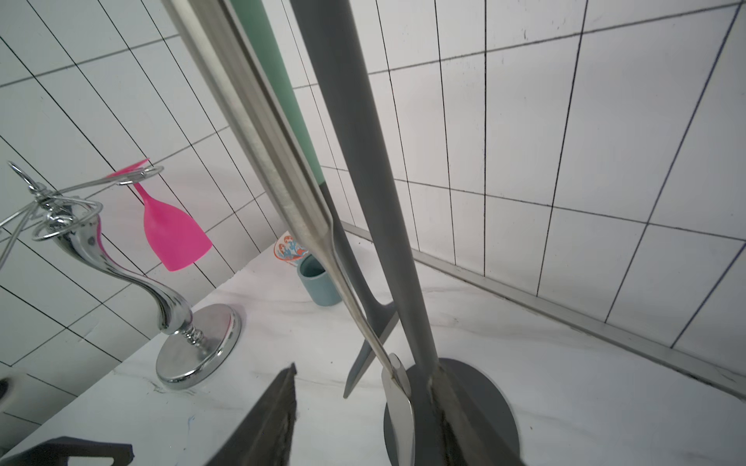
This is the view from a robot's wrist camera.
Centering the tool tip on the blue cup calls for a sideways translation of 8 cm left.
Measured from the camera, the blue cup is 42 cm away.
